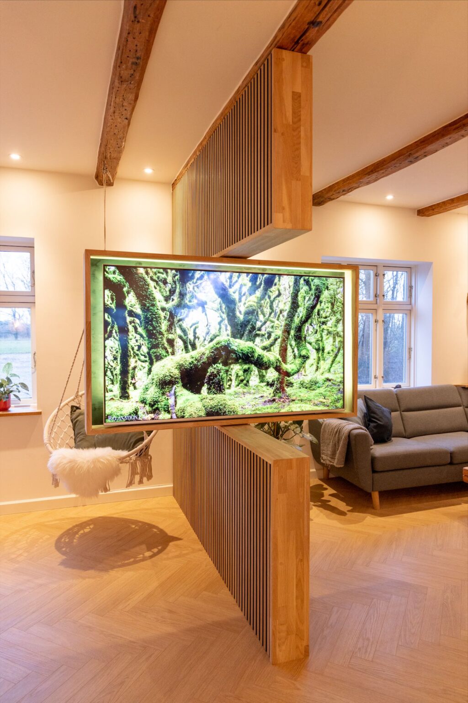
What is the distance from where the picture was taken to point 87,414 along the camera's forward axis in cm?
205

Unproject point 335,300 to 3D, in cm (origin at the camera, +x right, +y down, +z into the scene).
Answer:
(50, -25, 234)

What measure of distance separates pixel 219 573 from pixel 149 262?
1.83 metres

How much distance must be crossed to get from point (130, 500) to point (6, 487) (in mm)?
969

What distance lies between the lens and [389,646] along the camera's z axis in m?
2.12

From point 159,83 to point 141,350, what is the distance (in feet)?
4.60

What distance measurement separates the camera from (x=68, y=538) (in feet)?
10.7

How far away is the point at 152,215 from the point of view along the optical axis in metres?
4.01

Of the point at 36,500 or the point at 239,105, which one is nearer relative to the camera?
the point at 239,105

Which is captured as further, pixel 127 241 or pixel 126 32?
pixel 127 241

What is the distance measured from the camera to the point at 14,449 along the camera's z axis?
373 cm

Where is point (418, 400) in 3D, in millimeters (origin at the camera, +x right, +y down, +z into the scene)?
(1803, 475, 4617)

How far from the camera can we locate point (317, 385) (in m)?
2.34

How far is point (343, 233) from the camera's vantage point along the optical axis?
464 cm

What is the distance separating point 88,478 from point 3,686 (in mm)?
1105

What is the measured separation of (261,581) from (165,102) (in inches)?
98.8

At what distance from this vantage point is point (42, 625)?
7.49 ft

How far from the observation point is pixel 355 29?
200 centimetres

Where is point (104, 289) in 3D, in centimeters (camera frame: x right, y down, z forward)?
(-57, -27, 207)

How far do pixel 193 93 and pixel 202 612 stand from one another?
269cm

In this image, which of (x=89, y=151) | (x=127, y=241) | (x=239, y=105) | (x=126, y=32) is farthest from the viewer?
(x=127, y=241)

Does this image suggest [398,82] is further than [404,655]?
Yes

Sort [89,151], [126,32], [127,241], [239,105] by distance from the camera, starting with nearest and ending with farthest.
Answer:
[126,32]
[239,105]
[89,151]
[127,241]
